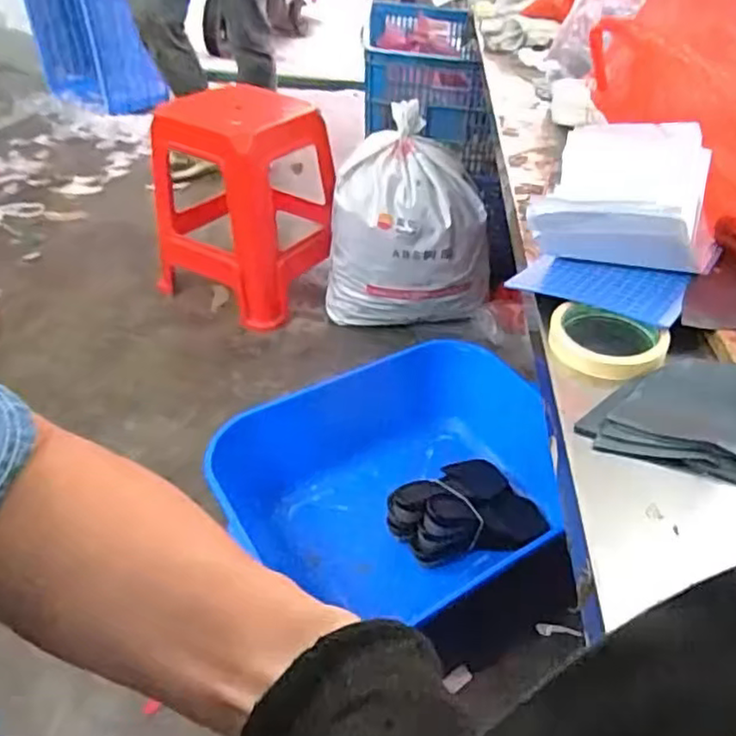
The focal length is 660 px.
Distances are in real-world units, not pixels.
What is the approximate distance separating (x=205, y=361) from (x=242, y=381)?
0.14 meters

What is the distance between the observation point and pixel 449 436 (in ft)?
4.59

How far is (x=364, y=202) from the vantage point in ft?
5.01

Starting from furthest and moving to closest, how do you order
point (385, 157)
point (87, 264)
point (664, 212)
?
point (87, 264) → point (385, 157) → point (664, 212)

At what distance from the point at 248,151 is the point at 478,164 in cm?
59.0

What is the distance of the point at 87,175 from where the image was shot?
249.7cm

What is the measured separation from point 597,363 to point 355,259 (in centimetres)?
114.6

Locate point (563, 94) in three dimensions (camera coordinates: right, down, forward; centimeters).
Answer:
(27.1, -38.0, 85.9)

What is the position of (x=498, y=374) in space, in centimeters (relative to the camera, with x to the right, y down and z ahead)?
(28.4, 1.1, 137.5)

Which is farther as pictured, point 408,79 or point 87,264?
point 87,264

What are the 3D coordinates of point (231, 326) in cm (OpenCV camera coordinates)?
(-33.2, -11.3, 176.1)

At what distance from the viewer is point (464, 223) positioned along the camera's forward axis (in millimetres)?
1500

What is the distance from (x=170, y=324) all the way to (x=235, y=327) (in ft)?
0.60

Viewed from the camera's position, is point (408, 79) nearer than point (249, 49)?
Yes

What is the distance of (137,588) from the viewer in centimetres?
27.1

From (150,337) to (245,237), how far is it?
397 mm

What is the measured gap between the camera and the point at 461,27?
1.91 meters

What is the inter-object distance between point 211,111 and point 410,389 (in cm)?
77.1

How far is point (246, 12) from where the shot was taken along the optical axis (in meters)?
2.16

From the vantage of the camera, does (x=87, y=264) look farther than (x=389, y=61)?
Yes

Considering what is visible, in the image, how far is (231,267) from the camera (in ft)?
5.57

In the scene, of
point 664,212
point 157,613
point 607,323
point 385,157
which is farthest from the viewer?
point 385,157

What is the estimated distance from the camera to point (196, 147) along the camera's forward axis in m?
1.58
